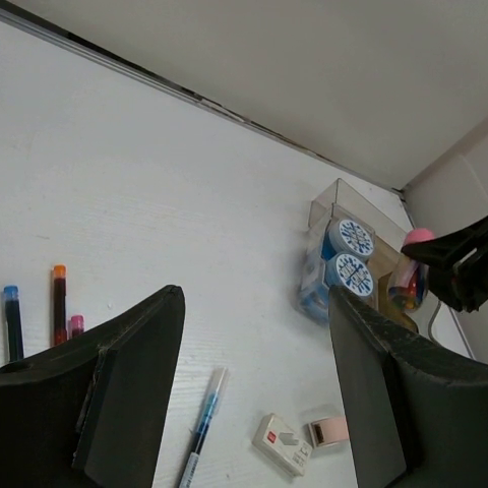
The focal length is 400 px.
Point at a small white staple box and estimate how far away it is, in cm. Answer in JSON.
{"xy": [278, 441], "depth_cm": 36.6}
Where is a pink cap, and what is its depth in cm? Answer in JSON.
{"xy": [420, 234], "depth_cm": 56.5}
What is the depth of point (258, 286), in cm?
47.6
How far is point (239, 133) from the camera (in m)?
0.626
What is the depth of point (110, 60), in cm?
53.0
